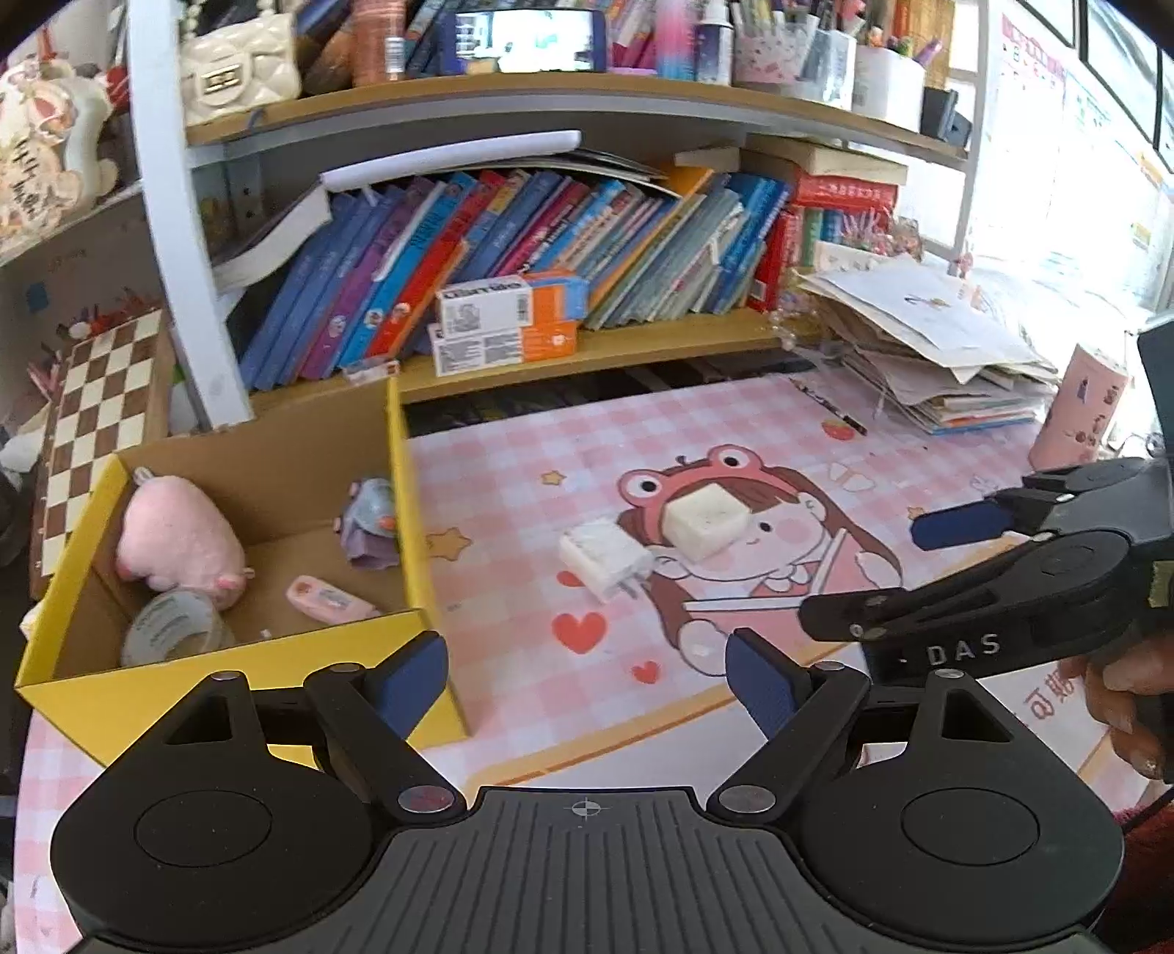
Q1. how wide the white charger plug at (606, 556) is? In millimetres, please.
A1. Roughly 45 mm

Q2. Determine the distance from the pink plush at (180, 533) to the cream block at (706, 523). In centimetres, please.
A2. Roughly 36.8 cm

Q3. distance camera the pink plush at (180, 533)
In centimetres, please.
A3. Roughly 29.1 cm

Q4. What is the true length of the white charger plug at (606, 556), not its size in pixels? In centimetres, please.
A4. Roughly 6.3 cm

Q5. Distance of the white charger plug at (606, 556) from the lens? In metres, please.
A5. Roughly 0.359 m

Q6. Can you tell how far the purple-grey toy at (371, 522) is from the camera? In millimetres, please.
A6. Roughly 351 mm

